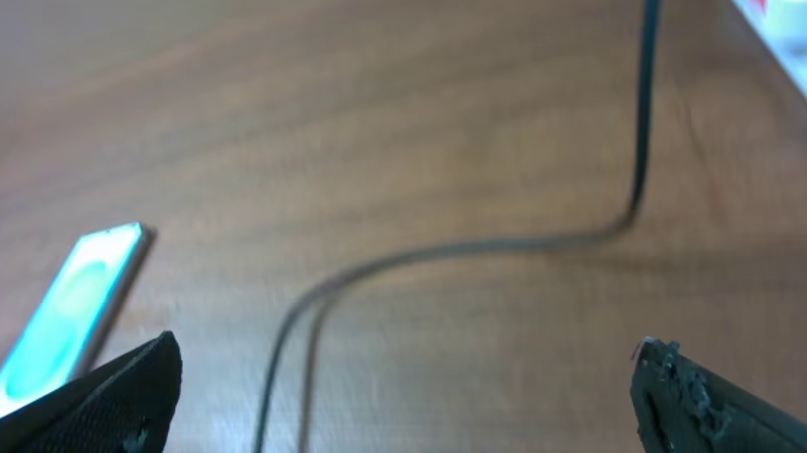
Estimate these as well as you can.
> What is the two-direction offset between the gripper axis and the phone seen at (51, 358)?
left by 21.3 cm / down by 13.4 cm
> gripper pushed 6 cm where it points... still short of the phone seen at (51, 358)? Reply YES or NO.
YES
